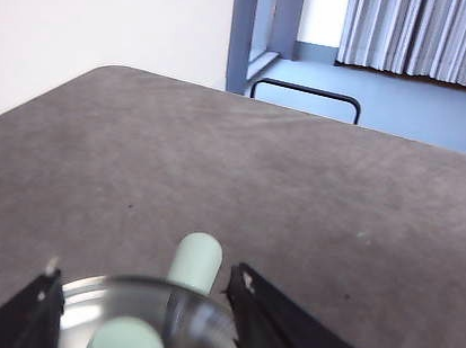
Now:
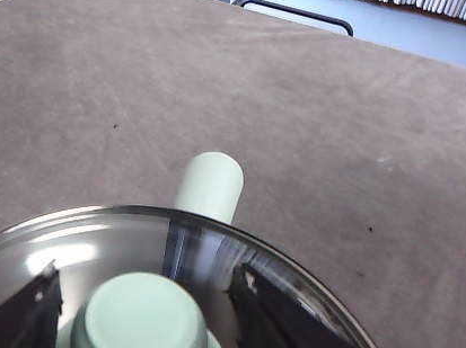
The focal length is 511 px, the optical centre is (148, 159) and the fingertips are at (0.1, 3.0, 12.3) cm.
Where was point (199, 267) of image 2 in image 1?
[192, 327]
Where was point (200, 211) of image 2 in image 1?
[184, 283]
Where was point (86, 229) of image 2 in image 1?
[97, 295]
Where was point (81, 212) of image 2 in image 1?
[93, 281]
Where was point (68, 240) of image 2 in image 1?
[88, 302]
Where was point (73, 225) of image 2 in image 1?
[92, 291]
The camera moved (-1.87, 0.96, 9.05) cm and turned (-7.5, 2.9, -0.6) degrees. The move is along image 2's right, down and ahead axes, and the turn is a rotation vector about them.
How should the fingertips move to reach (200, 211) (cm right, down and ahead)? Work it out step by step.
Match in image 1: (184, 283)
Lens distortion: small
With the camera's turn undone = (184, 283) rotated by (7.5, -2.9, 0.6) degrees = (157, 214)
Parallax in x = 157 - 200 = -43 px
Pixels from centre = 157 - 148 = 9 px
Depth = (focal length × move right - pixels from centre × move ahead) / parallax = (511 × (-1.87) - 9 × 9.05) / (-43) = (-955.57 - 81.45) / (-43) = -1037.02 / (-43) = 24.1 cm
Right of the camera = (x - centre x) × depth / focal length = (200 - 148) × 24.1 / 511 = 2.5 cm
Down from the camera = (y - centre y) × depth / focal length = (211 - 159) × 24.1 / 511 = 2.5 cm
From the fingertips = (right, down, depth) - fingertips = (2.5, 2.5, 24.1) - (0.1, 3.0, 12.3) = (2.4, -0.5, 11.8) cm
Between the fingers? no
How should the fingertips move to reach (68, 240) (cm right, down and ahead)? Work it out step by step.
Match in image 1: (88, 302)
Lens distortion: small
With the camera's turn undone = (88, 302) rotated by (7.5, -2.9, 0.6) degrees = (62, 232)
Parallax in y = 232 - 240 = -8 px, too small to triangulate
Depth by eye ≈ 19.2 cm
Right of the camera = (x - centre x) × depth / focal length = (68 - 148) × 19.2 / 511 = -3.0 cm
Down from the camera = (y - centre y) × depth / focal length = (240 - 159) × 19.2 / 511 = 3.0 cm
From the fingertips = (right, down, depth) - fingertips = (-3.0, 3.0, 19.2) - (0.1, 3.0, 12.3) = (-3.1, 0.0, 6.9) cm
Between the fingers? no
